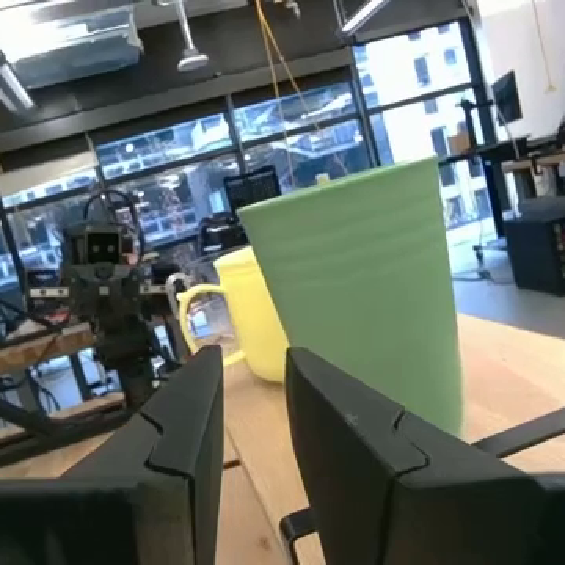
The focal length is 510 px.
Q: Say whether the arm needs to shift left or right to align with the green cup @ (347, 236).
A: Right
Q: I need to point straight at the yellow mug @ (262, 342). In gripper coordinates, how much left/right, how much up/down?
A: Right by 1.9 cm and down by 10.0 cm
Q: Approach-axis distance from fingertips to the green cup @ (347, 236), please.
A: 8.1 cm
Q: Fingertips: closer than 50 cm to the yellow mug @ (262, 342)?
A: Yes
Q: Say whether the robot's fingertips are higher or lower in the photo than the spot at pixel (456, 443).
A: Higher
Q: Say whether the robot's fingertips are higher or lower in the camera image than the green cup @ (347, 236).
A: Lower
